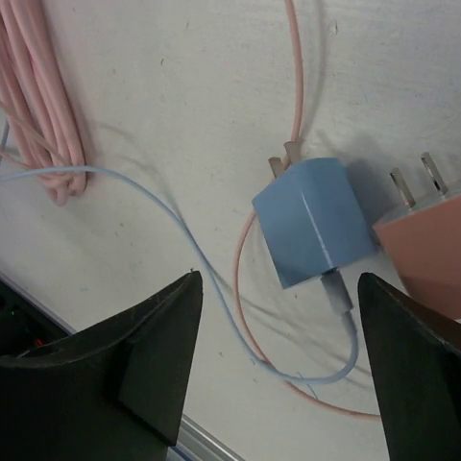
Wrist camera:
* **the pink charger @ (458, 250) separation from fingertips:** 7cm
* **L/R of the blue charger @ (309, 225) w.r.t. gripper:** right
